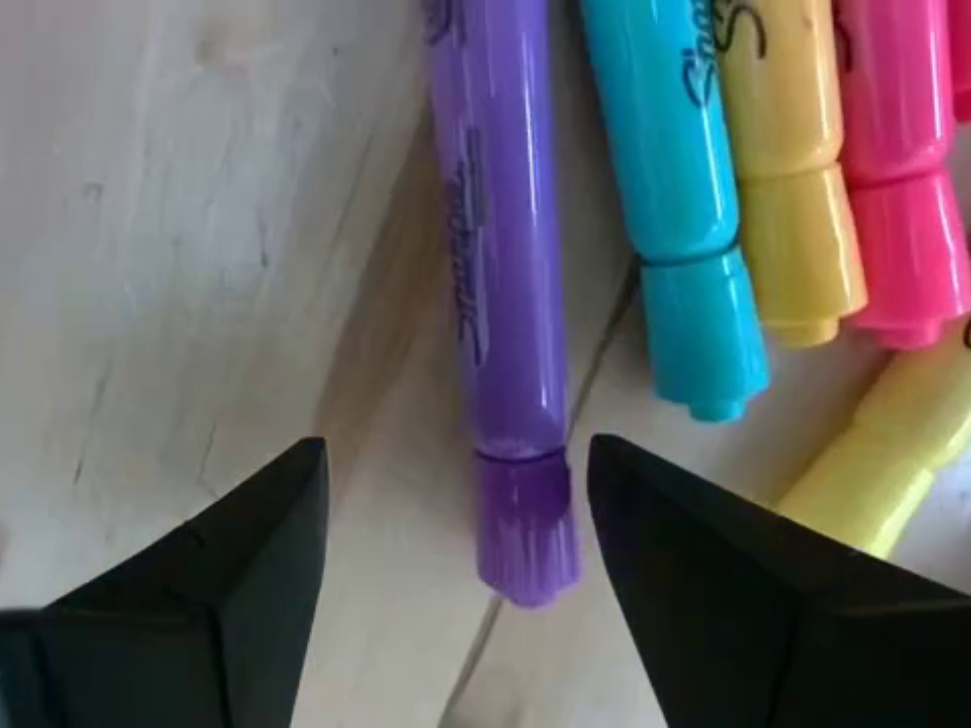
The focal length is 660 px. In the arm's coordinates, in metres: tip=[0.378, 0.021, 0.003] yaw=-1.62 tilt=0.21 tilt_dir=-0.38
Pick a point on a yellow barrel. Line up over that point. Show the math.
Yellow barrel: pixel (959, 385)
Going straight down, the gripper lands at: (470, 470)
Error right in the picture: about 0.083 m
Error up in the picture: about 0.013 m
Picture right, in the arm's axes = (cos(yaw), sin(yaw)) = (cos(-1.62), sin(-1.62)) = (-0.049, -0.999)
Picture up, in the arm's axes = (-sin(yaw), cos(yaw)) = (0.999, -0.049)
Move = error right * picture right + error up * picture up = 0.083 * (-0.049, -0.999) + 0.013 * (0.999, -0.049) = (0.009, -0.084) m
New position = tip + move = (0.378, 0.021) + (0.009, -0.084) = (0.387, -0.063) m
Distance to move = sqrt(0.009^2 + (-0.084)^2) = 0.084 m
Lined up already (within 0.02 m)? 0.084 >= 0.02, so no
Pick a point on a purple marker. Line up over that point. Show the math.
Purple marker: pixel (498, 304)
Going straight down, the gripper lands at: (470, 470)
Error right in the picture: about 0.003 m
Error up in the picture: about 0.028 m
Picture right, in the arm's axes = (cos(yaw), sin(yaw)) = (cos(-1.62), sin(-1.62)) = (-0.049, -0.999)
Picture up, in the arm's axes = (-sin(yaw), cos(yaw)) = (0.999, -0.049)
Move = error right * picture right + error up * picture up = 0.003 * (-0.049, -0.999) + 0.028 * (0.999, -0.049) = (0.028, -0.004) m
New position = tip + move = (0.378, 0.021) + (0.028, -0.004) = (0.406, 0.017) m
Distance to move = sqrt(0.028^2 + (-0.004)^2) = 0.028 m
Lined up already (within 0.02 m)? 0.028 >= 0.02, so no
